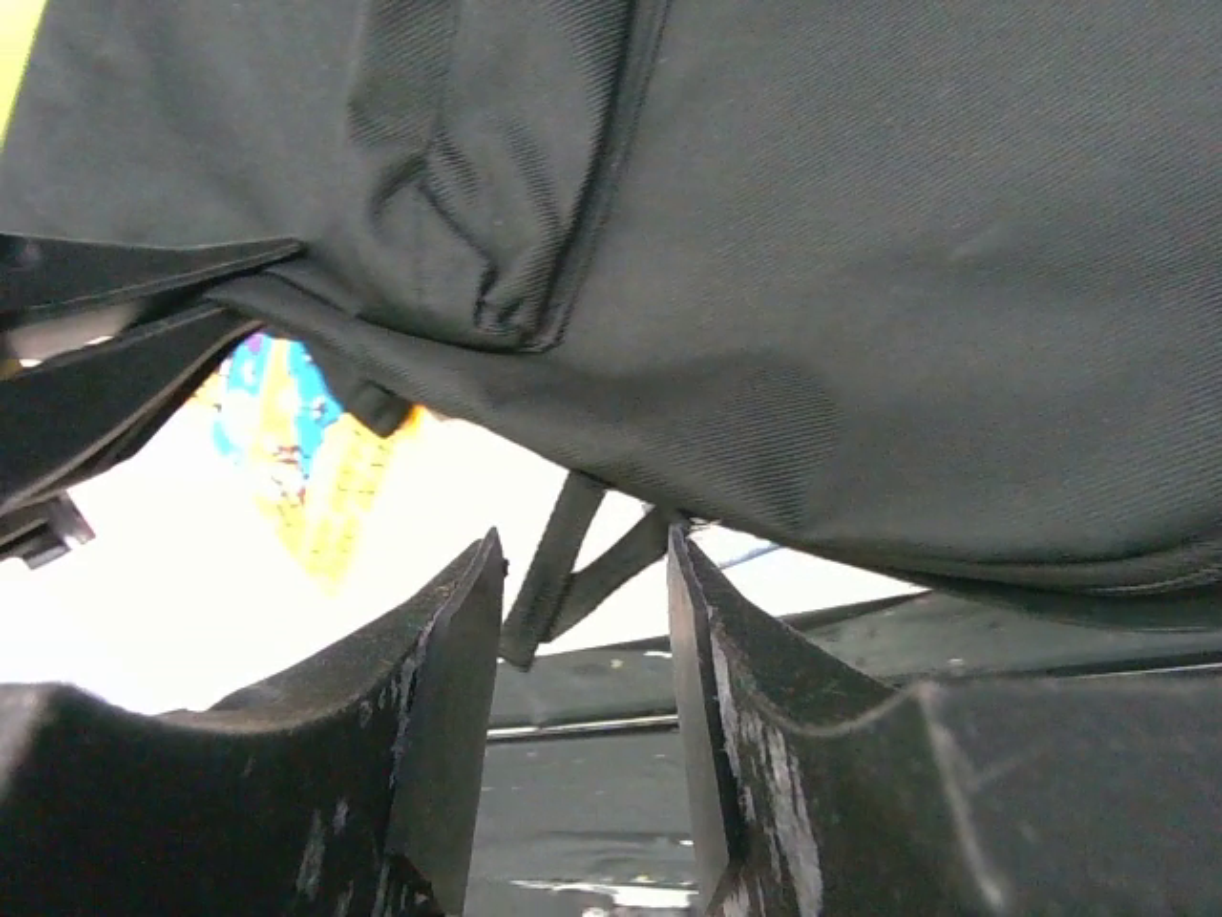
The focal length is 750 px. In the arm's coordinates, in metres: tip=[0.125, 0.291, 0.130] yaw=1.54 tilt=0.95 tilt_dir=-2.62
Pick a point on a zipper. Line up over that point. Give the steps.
Zipper: pixel (646, 27)
Going straight down, the gripper lands at: (699, 526)
Gap right in the picture ≈ -0.018 m
Gap up in the picture ≈ 0.124 m
Picture right, in the arm's axes = (cos(yaw), sin(yaw)) = (cos(1.54), sin(1.54)) = (0.031, 1.000)
Picture up, in the arm's axes = (-sin(yaw), cos(yaw)) = (-1.000, 0.031)
Move = gap right × picture right + gap up × picture up = -0.018 × (0.031, 1.000) + 0.124 × (-1.000, 0.031) = (-0.125, -0.014) m
New position = tip + move = (0.125, 0.291) + (-0.125, -0.014) = (0.000, 0.277) m
Length of the move = √((-0.125)² + (-0.014)²) = 0.126 m
Lined up before moving (within 0.02 m)? 0.126 ≥ 0.02, so no
